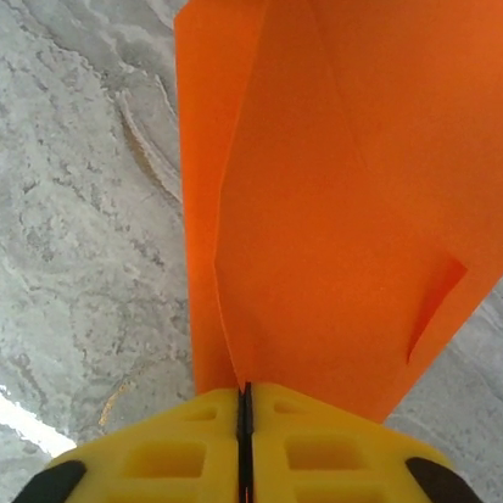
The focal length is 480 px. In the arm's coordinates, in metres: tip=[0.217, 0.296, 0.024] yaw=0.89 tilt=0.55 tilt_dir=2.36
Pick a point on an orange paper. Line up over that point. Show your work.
Orange paper: at (397, 101)
Spot straight below the gripper: (242, 398)
Offset right in the picture: about 0.037 m
Offset up in the picture: about 0.064 m
Picture right, in the arm's axes = (cos(yaw), sin(yaw)) = (cos(0.89), sin(0.89)) = (0.629, 0.777)
Picture up, in the arm's axes = (-sin(yaw), cos(yaw)) = (-0.777, 0.629)
Move = offset right * picture right + offset up * picture up = 0.037 * (0.629, 0.777) + 0.064 * (-0.777, 0.629) = (-0.026, 0.069) m
Target = tip + move = (0.217, 0.296) + (-0.026, 0.069) = (0.191, 0.365) m
Length of the move = sqrt((-0.026)^2 + 0.069^2) = 0.074 m
Lined up before the move (within 0.02 m)? 0.074 >= 0.02, so no
